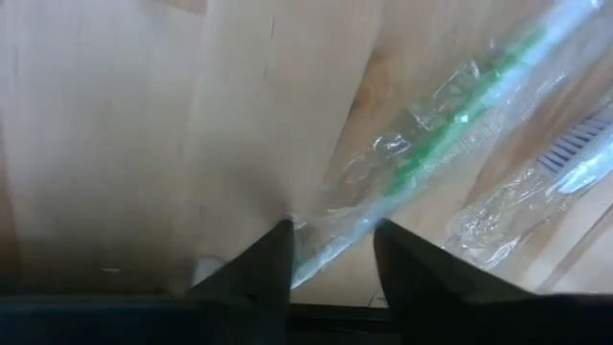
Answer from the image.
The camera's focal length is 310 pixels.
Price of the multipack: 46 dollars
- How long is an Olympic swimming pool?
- 50 metres
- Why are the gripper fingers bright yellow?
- They aren't; they're black.
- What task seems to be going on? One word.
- Grasping
- Could you tell me how far apart the surface at (150,287) and the green-marked toothbrush located at (437,144) really are in cm?
- ~11.8 cm
- How do the surface at (370,38) and the green-marked toothbrush located at (437,144) compare, which is closer to the camera?
- The surface at (370,38)
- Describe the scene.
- Two slim items in clear plastic wrappers lie on a light wooden surface. One has a green section, and the other, at the right edge, shows a row of dark bristle-like lines. Black gripper fingers reach in from the bottom, near the end of the green one.
- Along the viewing direction, how far away is the surface at (150,287) in cm?
- ~11.7 cm
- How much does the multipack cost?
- 46 dollars
